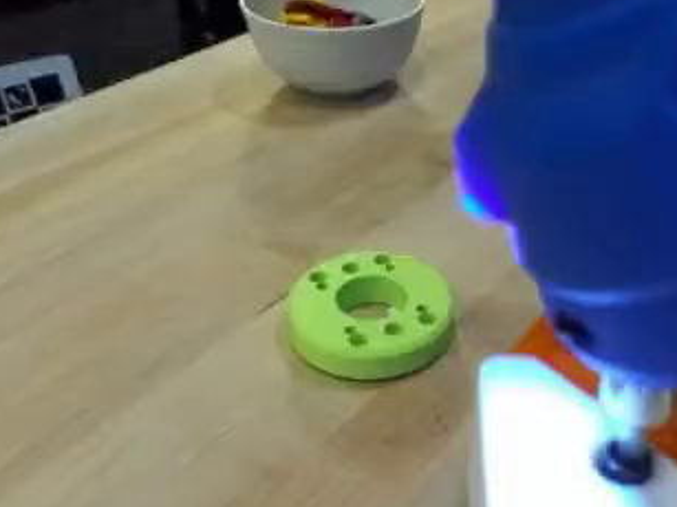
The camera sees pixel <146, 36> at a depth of 333 centimeters.
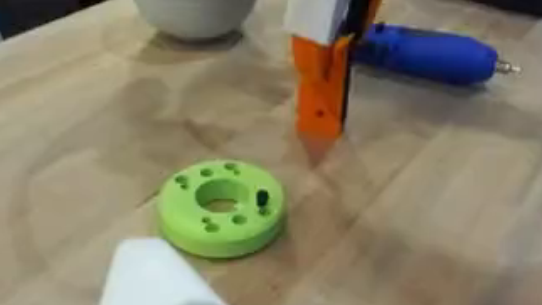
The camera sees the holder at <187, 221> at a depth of 40 centimeters.
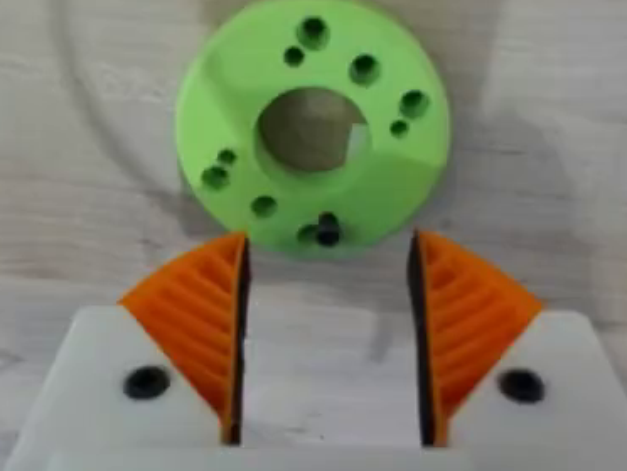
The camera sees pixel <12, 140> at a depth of 22 centimeters.
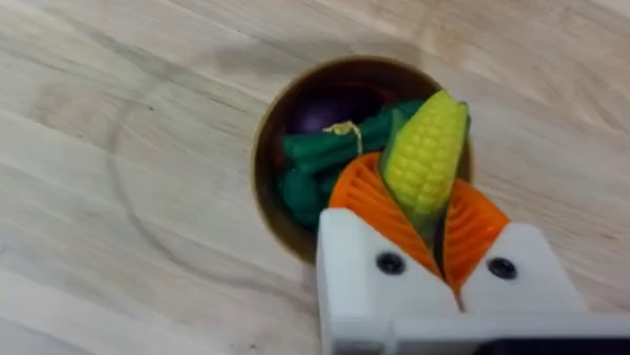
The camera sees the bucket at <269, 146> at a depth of 28 centimeters.
